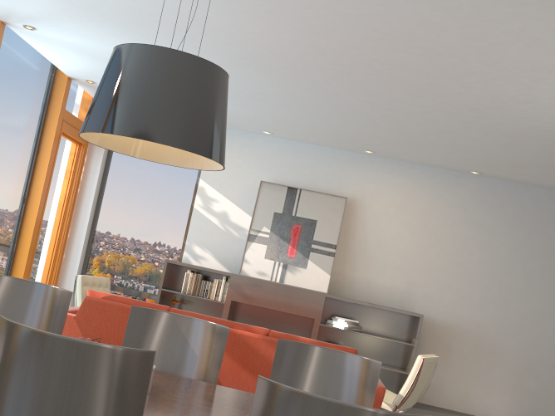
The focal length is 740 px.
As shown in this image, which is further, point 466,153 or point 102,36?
point 466,153

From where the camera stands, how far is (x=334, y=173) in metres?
10.3

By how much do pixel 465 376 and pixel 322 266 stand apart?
2.40 m

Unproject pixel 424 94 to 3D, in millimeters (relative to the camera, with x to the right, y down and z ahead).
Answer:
(1325, -1029, 6868)

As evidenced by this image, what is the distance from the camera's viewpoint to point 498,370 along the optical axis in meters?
9.88

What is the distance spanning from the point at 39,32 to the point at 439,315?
20.3 ft

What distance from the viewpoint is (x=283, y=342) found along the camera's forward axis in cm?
335

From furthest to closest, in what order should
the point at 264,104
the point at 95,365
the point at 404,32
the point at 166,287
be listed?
the point at 166,287
the point at 264,104
the point at 404,32
the point at 95,365

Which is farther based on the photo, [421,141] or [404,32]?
[421,141]

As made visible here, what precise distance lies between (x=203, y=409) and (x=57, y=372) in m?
0.84

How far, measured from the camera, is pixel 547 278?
998cm

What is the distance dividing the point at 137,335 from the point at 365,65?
3732 millimetres

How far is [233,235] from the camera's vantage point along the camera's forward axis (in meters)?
10.3

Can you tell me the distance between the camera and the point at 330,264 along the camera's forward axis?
9.85m

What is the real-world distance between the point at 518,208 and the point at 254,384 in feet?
19.6

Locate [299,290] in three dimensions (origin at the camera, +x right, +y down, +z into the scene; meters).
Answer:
(0.28, 1.06, 9.46)

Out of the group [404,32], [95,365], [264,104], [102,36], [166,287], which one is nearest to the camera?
[95,365]

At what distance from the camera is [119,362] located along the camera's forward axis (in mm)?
1944

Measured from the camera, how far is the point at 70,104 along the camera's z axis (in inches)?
381

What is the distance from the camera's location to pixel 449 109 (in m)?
7.20

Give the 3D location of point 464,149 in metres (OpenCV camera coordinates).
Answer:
(2.15, -0.68, 8.75)

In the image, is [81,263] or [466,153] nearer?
[466,153]

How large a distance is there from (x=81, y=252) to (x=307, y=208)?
10.7 feet
